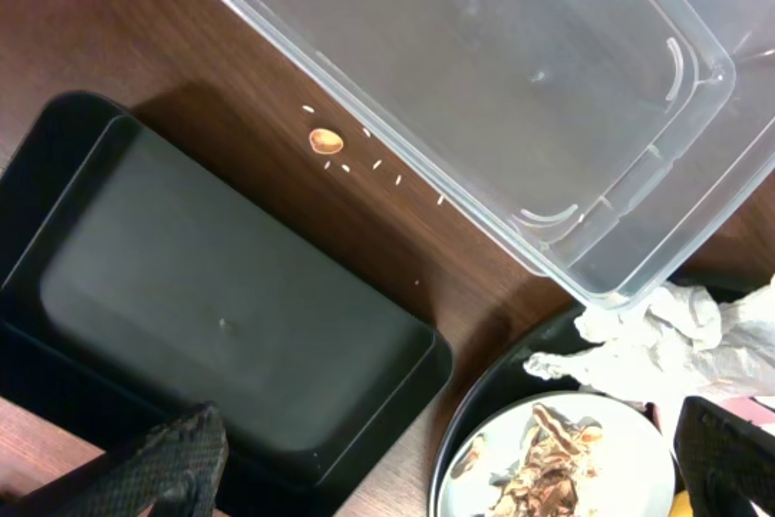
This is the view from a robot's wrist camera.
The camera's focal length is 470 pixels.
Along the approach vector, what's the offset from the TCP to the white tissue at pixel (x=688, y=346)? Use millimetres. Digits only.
188

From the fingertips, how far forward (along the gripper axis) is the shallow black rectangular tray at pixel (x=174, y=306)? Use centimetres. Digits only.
19.5

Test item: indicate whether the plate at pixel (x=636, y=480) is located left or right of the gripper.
right

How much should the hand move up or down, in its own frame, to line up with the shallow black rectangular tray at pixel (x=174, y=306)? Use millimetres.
down: 94

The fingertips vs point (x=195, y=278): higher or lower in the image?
lower

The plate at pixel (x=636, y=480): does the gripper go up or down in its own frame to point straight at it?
down

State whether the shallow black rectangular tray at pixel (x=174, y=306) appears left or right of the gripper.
left

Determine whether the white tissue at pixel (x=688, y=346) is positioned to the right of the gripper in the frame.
yes

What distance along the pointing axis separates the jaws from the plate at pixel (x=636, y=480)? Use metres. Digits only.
0.182

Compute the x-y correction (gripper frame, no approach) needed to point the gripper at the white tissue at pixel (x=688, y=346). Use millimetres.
right: 159 / down: 121

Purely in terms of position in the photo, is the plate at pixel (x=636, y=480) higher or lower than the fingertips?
lower

